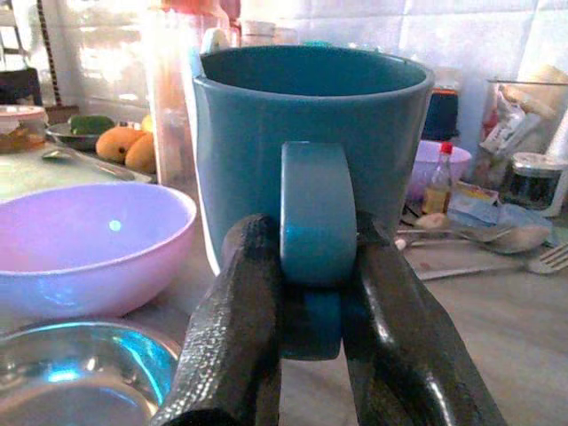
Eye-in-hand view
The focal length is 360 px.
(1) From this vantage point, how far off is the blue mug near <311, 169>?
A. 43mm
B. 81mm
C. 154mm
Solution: B
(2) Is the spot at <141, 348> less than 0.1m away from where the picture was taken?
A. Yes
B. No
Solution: B
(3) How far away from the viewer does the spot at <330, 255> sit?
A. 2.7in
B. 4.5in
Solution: A
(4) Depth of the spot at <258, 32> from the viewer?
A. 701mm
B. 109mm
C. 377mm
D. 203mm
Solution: A
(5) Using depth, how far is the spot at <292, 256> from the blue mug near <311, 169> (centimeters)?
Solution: 2.2cm
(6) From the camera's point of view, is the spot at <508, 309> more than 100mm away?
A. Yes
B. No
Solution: A
